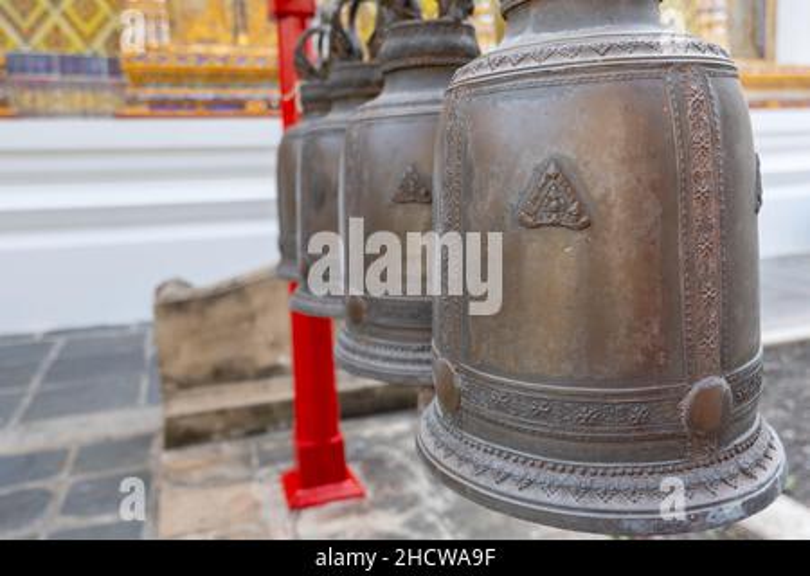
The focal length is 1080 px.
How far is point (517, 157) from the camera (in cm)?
109.2
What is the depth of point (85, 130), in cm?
395.3
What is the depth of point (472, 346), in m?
1.163
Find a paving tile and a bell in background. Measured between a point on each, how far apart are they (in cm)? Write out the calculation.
Paving tile: pixel (83, 398), depth ≈ 324.9 cm
Bell in background: pixel (292, 152), depth ≈ 177.9 cm
Offset in the image plane ≈ 96.3 cm
Depth offset = 324.9 - 177.9 = 147.0 cm
Straight-line distance = sqrt(offset in the image plane^2 + depth offset^2) = sqrt(96.3^2 + 147.0^2) = 175.7 cm
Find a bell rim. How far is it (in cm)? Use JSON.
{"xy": [618, 515], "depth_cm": 107.6}
